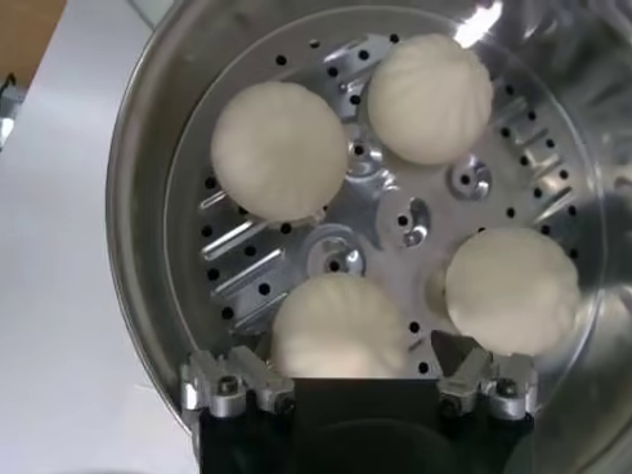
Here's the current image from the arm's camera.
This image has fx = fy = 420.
How far are the surface at x=58, y=265 and the surface at x=543, y=178 from each other? I need it in inches. 15.5 inches
Quick check: how far is the surface at x=72, y=276 from the surface at x=22, y=448? I need it in inches. 5.6 inches
Camera distance of the surface at x=16, y=52? I need it in inches. 45.9 inches
What depth does the camera see the surface at x=543, y=178 at? I need it in inches. 10.7 inches
